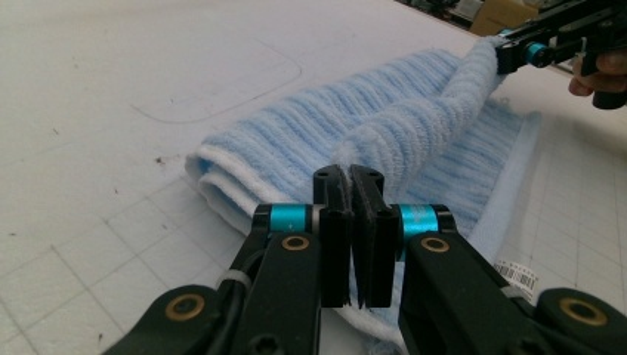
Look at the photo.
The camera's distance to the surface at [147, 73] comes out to 23 cm.
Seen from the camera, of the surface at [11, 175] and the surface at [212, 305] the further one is the surface at [11, 175].
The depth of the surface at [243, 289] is 6 cm.
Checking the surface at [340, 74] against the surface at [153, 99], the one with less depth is the surface at [153, 99].
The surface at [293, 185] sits 14 cm from the camera.
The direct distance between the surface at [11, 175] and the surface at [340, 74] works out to 24 cm.
